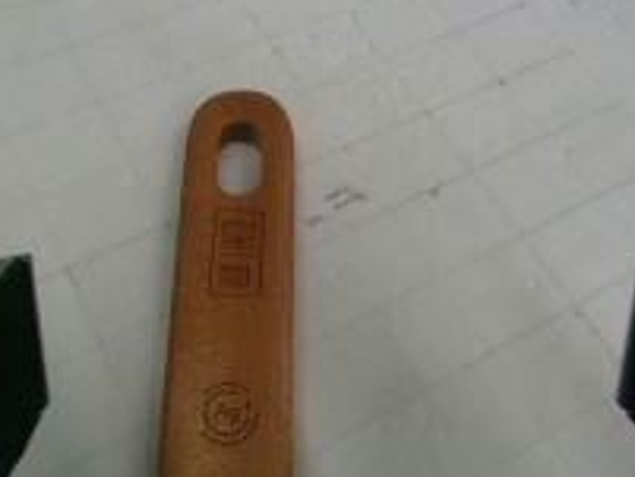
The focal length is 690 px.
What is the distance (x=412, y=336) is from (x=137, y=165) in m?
0.074

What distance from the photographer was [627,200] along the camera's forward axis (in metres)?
0.173

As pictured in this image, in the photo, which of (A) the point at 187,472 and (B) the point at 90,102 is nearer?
(A) the point at 187,472

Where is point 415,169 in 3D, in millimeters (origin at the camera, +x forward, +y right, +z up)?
(169, 23, 17)

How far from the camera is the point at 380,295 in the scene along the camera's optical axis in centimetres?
15.2

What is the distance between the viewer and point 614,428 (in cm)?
14.5

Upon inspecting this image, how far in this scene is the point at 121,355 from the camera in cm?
13.8

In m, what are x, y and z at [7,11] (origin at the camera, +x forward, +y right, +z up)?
(0.177, -0.082, 0.060)

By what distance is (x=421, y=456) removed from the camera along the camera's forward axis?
0.449 ft

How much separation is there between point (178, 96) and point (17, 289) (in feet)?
0.299

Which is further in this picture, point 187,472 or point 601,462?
point 601,462

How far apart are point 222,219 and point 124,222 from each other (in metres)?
0.024

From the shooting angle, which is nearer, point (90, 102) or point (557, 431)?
point (557, 431)

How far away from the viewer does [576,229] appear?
16.7 cm

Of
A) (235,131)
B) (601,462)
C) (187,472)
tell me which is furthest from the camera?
(235,131)

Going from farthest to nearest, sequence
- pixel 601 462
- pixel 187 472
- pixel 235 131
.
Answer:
pixel 235 131
pixel 601 462
pixel 187 472

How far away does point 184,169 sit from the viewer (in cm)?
15.4

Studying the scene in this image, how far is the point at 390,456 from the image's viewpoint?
0.136 meters

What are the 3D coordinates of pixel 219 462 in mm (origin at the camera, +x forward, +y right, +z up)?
(121, -18, -40)

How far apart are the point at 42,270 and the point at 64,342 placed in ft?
0.059

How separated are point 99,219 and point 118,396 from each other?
0.041 meters

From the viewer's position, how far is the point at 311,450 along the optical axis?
0.134 metres
